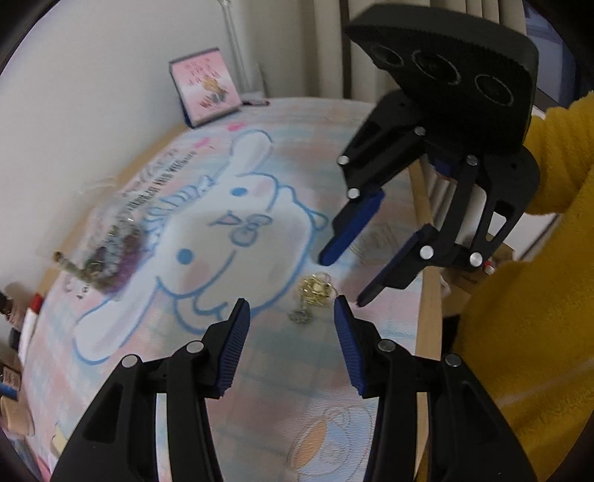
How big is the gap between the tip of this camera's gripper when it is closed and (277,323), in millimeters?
20

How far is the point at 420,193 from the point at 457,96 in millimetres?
152

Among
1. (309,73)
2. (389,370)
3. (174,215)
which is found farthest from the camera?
(309,73)

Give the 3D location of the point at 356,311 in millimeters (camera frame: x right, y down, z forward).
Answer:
(40, 40, 140)

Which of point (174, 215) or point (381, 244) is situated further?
point (174, 215)

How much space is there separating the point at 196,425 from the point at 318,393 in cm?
8.7

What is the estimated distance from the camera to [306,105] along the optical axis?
0.39 meters

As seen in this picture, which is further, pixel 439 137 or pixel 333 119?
pixel 333 119

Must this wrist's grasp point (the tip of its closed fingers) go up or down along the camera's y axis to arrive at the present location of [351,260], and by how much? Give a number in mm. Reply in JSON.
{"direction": "up", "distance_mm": 27}

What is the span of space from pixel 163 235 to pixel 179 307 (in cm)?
8.0

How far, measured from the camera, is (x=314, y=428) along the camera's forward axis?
0.10 metres

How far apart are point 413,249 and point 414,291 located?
0.05m

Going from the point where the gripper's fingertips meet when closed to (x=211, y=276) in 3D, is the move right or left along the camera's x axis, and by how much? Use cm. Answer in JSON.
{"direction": "left", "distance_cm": 6.3}

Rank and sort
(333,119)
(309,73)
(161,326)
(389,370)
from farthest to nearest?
(309,73), (333,119), (161,326), (389,370)

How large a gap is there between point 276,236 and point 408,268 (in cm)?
10.3

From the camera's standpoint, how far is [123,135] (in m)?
0.32

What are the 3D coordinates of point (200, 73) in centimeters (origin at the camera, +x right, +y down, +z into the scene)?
(-17.8, -33.6, 31.2)

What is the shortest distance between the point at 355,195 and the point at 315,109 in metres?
0.33

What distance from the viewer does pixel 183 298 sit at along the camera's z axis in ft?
0.51

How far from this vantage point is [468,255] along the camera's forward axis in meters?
0.09

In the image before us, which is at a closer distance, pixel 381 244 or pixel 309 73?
pixel 381 244

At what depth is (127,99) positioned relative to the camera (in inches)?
11.30

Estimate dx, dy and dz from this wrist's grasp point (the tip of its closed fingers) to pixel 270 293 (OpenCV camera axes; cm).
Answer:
(-1.6, -0.5, 2.3)

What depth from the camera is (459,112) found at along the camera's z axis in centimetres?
8.0

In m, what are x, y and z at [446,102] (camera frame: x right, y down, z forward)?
(0.080, -0.077, 0.081)

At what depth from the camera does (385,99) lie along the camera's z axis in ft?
0.42

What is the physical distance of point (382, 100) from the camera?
13.0 centimetres
